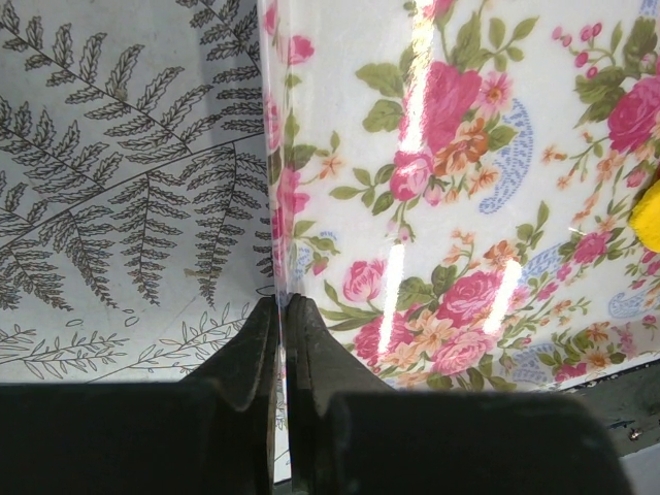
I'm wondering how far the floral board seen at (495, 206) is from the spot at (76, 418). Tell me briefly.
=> I get 153 millimetres.
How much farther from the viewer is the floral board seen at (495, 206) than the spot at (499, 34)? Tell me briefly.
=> Roughly 36 millimetres farther from the camera.
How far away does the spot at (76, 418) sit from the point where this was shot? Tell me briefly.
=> The camera is 30 millimetres from the spot at (76, 418).
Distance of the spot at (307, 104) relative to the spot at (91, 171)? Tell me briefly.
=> I get 59 millimetres.
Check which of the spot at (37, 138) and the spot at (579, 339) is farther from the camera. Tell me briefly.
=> The spot at (579, 339) is farther.
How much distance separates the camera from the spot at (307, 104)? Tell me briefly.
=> Roughly 117 millimetres.
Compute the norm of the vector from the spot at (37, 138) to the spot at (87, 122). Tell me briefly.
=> Approximately 12 millimetres.
